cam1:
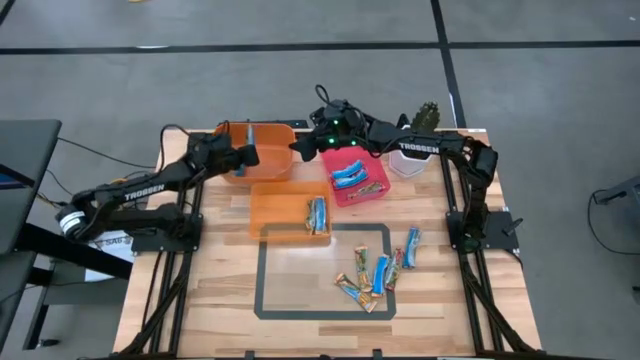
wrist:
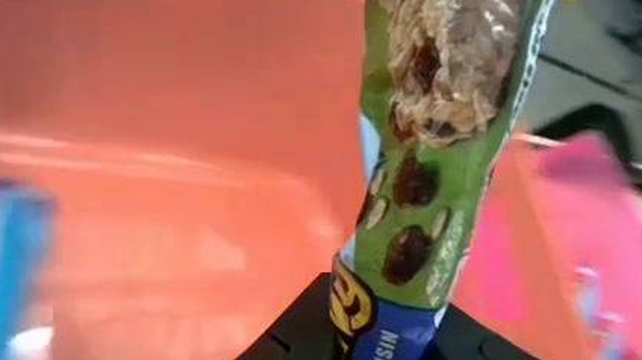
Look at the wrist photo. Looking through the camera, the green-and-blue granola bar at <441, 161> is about 6.1 cm away.
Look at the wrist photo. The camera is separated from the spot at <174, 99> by 18.4 cm.
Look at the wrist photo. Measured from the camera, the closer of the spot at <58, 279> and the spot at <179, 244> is the spot at <58, 279>.
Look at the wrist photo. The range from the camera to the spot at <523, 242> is 20.6 cm.
